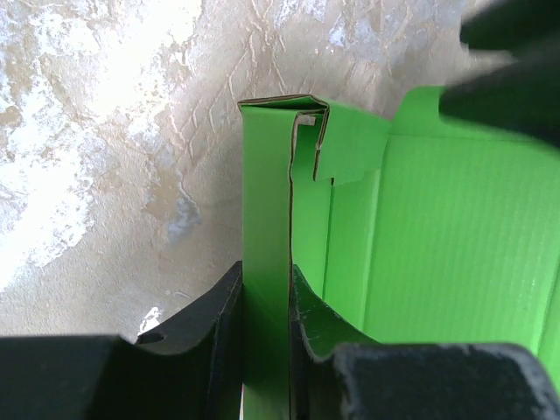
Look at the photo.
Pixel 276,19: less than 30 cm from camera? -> Yes
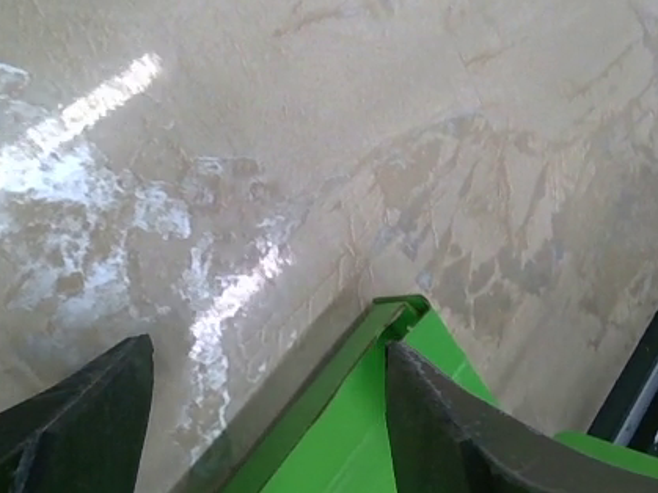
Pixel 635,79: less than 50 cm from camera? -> Yes
